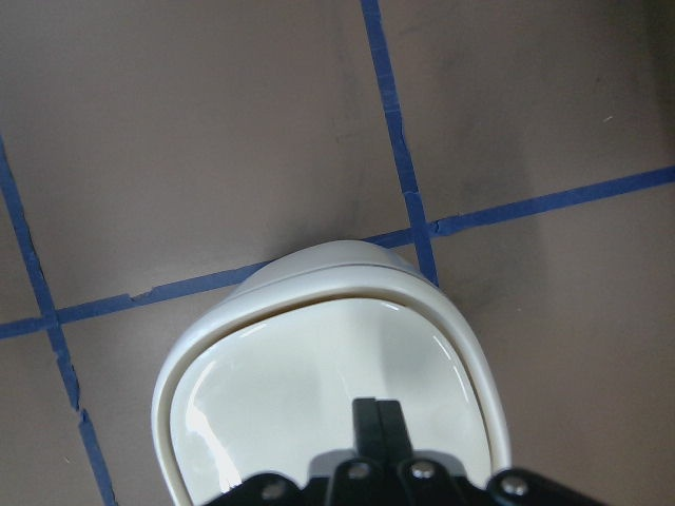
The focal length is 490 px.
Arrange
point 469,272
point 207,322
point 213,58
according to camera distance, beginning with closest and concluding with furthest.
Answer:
point 207,322
point 213,58
point 469,272

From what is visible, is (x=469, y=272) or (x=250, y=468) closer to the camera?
(x=250, y=468)

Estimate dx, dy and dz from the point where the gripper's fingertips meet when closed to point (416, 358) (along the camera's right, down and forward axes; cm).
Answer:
(1.5, -2.2, 1.2)

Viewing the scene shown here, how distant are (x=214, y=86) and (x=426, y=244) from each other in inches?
6.28

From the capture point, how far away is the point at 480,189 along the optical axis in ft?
0.98

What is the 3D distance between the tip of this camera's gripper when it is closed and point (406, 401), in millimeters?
20

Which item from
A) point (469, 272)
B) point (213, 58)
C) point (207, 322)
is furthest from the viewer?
point (469, 272)

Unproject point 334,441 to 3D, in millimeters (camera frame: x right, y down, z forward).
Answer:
(-3, 71, 180)

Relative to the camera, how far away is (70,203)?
30.1cm

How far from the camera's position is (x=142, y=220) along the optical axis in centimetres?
30.3

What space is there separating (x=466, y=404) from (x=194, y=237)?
200 mm

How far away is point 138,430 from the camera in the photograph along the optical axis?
0.33 metres

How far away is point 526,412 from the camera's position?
0.32 metres

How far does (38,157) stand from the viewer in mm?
296

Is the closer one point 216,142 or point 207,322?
point 207,322

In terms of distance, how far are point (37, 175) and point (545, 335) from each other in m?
0.33

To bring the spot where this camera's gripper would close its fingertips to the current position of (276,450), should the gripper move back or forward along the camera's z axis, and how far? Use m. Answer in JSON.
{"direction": "forward", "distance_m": 0.021}

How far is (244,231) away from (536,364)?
0.678 ft

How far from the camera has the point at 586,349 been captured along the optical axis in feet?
1.04

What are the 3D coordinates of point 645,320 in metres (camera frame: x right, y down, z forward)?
(0.195, 0.046, 0.313)

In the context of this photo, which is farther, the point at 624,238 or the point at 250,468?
the point at 624,238

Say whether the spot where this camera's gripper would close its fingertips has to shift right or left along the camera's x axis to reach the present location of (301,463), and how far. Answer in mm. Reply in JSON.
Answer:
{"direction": "left", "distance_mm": 27}

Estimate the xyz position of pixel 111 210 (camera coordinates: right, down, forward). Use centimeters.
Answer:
(-14.4, -2.4, 30.1)

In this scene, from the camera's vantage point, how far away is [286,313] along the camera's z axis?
169mm

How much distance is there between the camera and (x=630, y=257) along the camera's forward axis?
306 mm

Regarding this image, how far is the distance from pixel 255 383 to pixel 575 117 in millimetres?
243

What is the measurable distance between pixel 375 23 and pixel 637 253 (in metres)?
0.21
